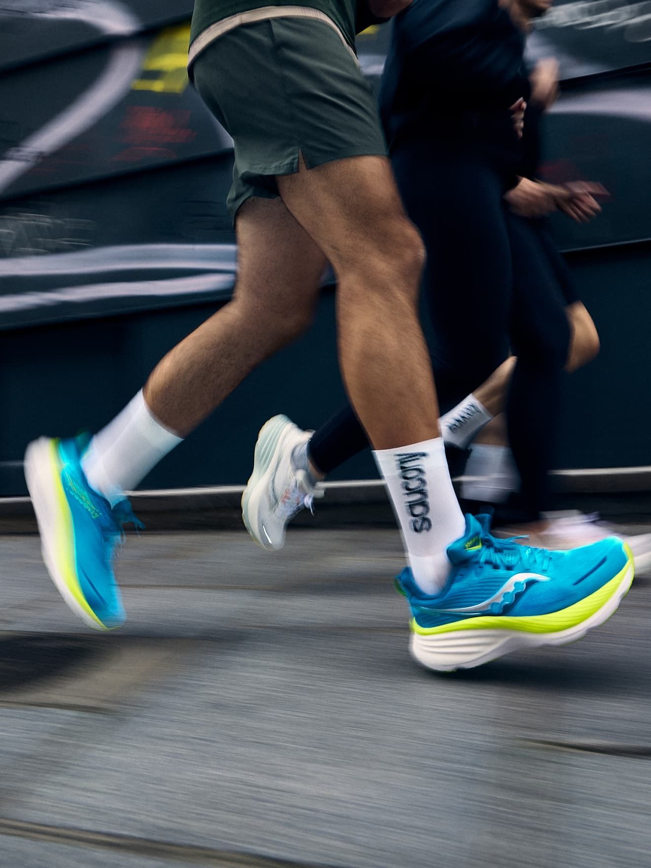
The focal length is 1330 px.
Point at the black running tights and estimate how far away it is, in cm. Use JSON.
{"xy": [479, 310], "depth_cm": 214.7}
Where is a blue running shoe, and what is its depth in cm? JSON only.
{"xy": [512, 597], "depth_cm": 171.1}
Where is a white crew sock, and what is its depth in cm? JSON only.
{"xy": [423, 508], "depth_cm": 173.8}
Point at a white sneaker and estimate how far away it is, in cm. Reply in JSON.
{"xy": [275, 484], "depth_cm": 224.6}
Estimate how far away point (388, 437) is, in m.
1.735
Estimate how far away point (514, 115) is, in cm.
217.2
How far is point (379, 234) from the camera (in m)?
1.719
